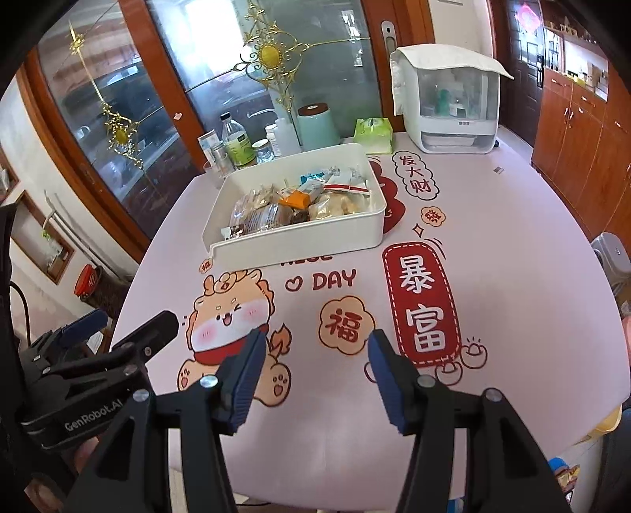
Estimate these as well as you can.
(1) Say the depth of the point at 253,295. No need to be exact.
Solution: roughly 40cm
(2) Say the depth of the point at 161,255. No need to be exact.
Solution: roughly 55cm
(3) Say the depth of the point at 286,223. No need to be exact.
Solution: roughly 45cm
